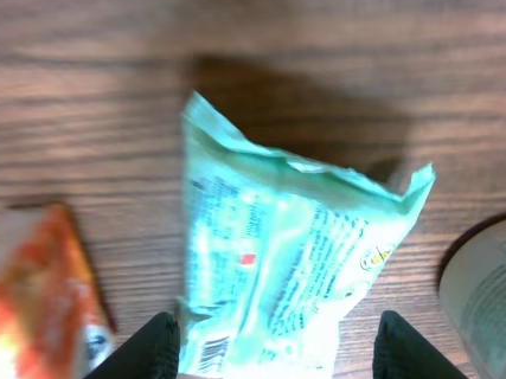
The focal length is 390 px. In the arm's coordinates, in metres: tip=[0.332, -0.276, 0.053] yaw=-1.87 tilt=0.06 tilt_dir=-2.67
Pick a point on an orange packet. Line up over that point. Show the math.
Orange packet: pixel (1, 326)
Where the gripper would land: (263, 257)
Offset right in the picture ≈ -0.073 m
Offset up in the picture ≈ -0.007 m
Picture right, in the arm's axes = (cos(yaw), sin(yaw)) = (cos(-1.87), sin(-1.87)) = (-0.295, -0.956)
Picture up, in the arm's axes = (-sin(yaw), cos(yaw)) = (0.956, -0.295)
Move = offset right * picture right + offset up * picture up = -0.073 * (-0.295, -0.956) + (-0.007) * (0.956, -0.295) = (0.015, 0.072) m
Goal = tip + move = (0.332, -0.276) + (0.015, 0.072) = (0.347, -0.204) m
Length of the move = sqrt(0.015^2 + 0.072^2) = 0.074 m
Already lined up (within 0.02 m)? 0.074 >= 0.02, so no
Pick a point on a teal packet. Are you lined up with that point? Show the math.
Teal packet: pixel (299, 227)
Where the gripper would land: (263, 257)
Offset right in the picture ≈ 0.011 m
Offset up in the picture ≈ 0.012 m
Picture right, in the arm's axes = (cos(yaw), sin(yaw)) = (cos(-1.87), sin(-1.87)) = (-0.295, -0.956)
Picture up, in the arm's axes = (-sin(yaw), cos(yaw)) = (0.956, -0.295)
Move = offset right * picture right + offset up * picture up = 0.011 * (-0.295, -0.956) + 0.012 * (0.956, -0.295) = (0.008, -0.014) m
Goal = tip + move = (0.332, -0.276) + (0.008, -0.014) = (0.340, -0.290) m
Length of the move = sqrt(0.008^2 + (-0.014)^2) = 0.016 m
Lined up (within 0.02 m)? 0.016 < 0.02, so yes
